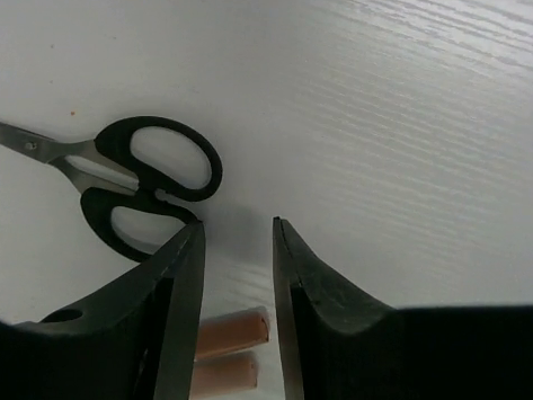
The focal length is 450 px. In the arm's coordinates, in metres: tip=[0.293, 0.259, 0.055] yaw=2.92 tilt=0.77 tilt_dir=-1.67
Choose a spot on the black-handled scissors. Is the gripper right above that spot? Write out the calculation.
Black-handled scissors: pixel (109, 150)
Spot straight below the gripper: (249, 213)
Error right in the image ≈ -0.055 m
Error up in the image ≈ 0.026 m
Image right, in the arm's axes = (cos(yaw), sin(yaw)) = (cos(2.92), sin(2.92)) = (-0.976, 0.220)
Image up, in the arm's axes = (-sin(yaw), cos(yaw)) = (-0.220, -0.976)
Move = error right × image right + error up × image up = -0.055 × (-0.976, 0.220) + 0.026 × (-0.220, -0.976) = (0.048, -0.037) m
Target = tip + move = (0.293, 0.259) + (0.048, -0.037) = (0.341, 0.222) m
Distance to move = √(0.048² + (-0.037)²) = 0.061 m
Lined up (within 0.02 m)? 0.061 ≥ 0.02, so no
